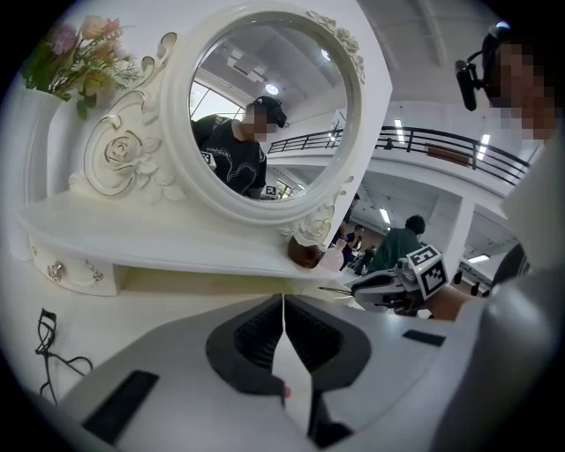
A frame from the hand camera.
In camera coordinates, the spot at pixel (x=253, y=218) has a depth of 11.5 inches.
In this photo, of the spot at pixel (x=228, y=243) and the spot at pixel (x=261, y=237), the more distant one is the spot at pixel (x=261, y=237).
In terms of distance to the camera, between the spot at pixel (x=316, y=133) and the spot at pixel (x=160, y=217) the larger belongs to the spot at pixel (x=316, y=133).
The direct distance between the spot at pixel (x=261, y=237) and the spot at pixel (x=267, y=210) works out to 3.1 inches.
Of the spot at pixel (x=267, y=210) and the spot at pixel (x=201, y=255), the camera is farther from the spot at pixel (x=267, y=210).
